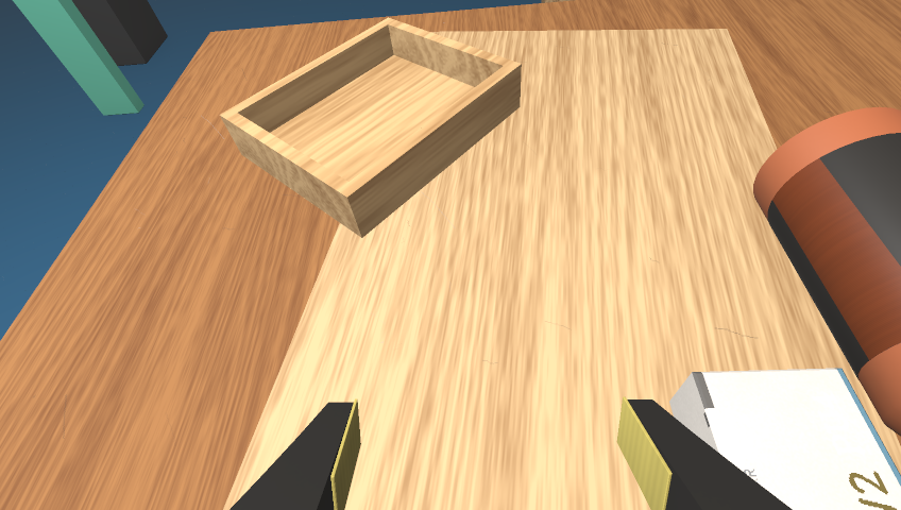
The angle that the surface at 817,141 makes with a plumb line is 48 deg.
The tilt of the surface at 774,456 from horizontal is 0 deg.
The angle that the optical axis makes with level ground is 51 deg.
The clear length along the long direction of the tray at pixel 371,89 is 116 millimetres.
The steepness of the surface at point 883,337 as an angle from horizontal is 77 deg.
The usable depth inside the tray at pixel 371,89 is 21 millimetres.
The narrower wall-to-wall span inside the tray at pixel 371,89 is 94 millimetres.
